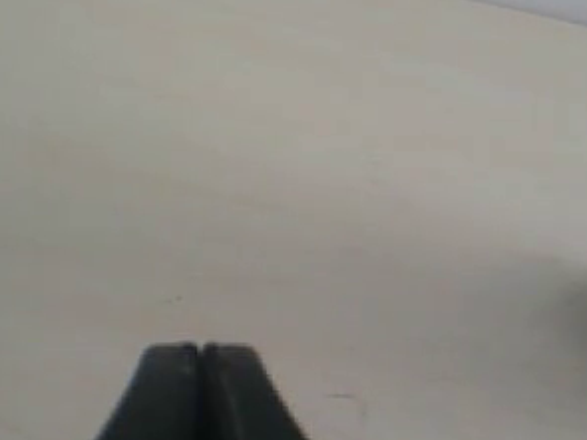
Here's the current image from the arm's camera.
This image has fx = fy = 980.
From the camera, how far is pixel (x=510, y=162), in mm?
524 mm
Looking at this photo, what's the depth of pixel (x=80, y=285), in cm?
38.0 cm
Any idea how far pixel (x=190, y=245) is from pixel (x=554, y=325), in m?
0.157 m
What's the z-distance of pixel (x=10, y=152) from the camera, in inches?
17.0 in
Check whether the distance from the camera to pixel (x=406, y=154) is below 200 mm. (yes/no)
no
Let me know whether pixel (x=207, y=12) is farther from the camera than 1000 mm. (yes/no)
no
